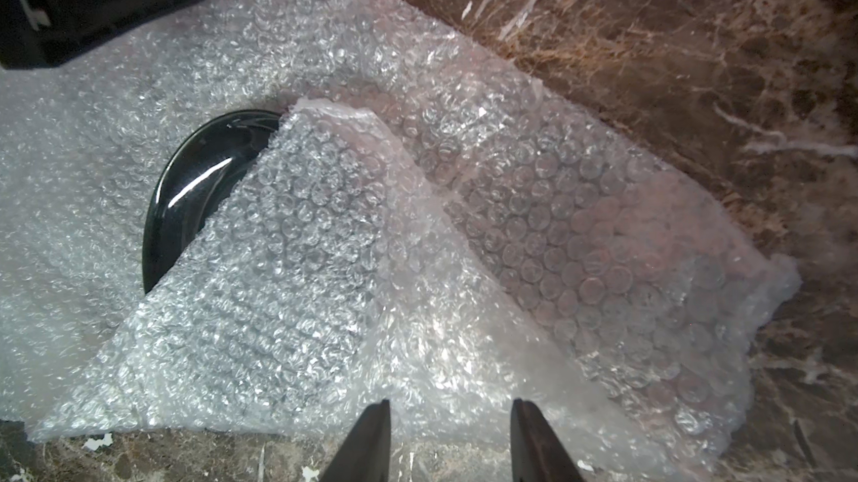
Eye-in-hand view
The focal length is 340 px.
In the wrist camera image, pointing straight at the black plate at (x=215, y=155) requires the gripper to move up.
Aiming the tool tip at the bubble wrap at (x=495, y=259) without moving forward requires 2.2 centimetres right and 0.5 centimetres up.
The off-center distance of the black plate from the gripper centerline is 12.5 centimetres left.
